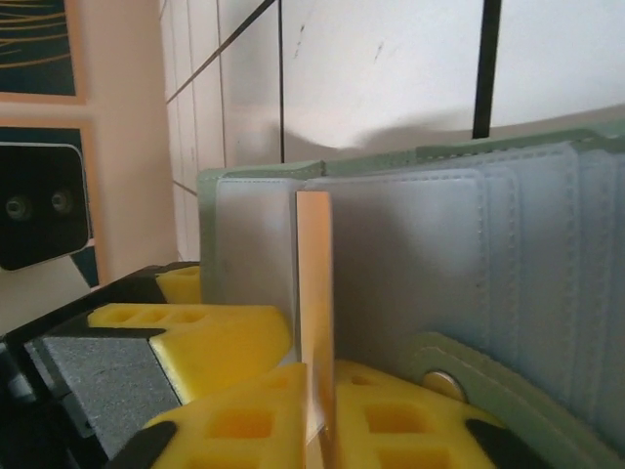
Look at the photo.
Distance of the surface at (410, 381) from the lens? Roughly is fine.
8 centimeters
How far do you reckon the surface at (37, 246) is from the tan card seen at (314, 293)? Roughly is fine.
11 centimeters
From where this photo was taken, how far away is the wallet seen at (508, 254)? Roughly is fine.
6 centimeters
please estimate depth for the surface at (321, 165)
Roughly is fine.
12 centimeters
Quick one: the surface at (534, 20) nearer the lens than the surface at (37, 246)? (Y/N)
Y
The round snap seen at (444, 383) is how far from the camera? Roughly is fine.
7 centimeters
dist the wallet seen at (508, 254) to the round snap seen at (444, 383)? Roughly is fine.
3 centimeters
